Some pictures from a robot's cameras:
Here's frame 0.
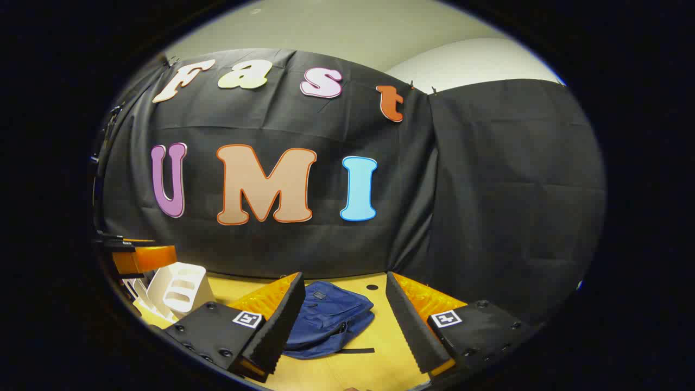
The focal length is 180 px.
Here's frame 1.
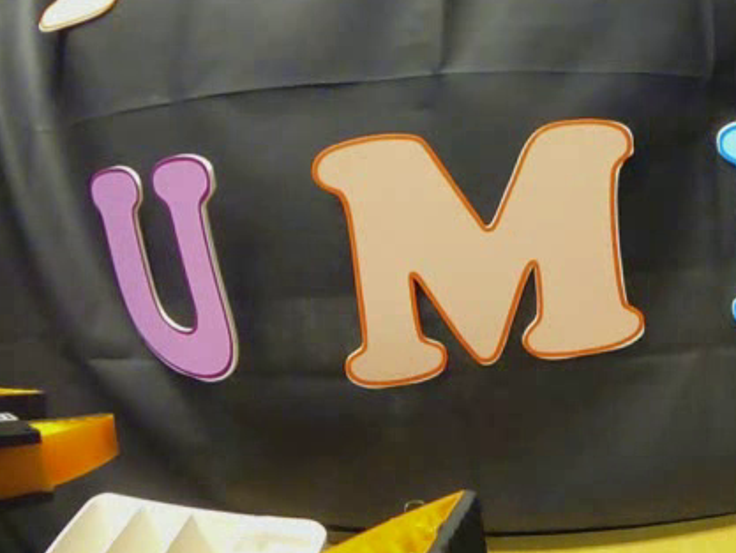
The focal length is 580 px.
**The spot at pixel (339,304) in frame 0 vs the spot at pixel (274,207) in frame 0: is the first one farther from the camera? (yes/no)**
no

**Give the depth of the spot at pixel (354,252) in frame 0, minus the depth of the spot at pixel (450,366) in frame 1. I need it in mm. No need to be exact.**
96 mm

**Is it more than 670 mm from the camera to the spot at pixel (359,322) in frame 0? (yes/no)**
no

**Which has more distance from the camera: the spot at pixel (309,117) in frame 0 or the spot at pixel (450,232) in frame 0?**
the spot at pixel (450,232) in frame 0

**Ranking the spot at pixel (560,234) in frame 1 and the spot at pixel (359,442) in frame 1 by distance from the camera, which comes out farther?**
the spot at pixel (359,442) in frame 1

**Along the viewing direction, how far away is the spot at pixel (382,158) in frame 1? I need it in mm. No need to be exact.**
601 mm

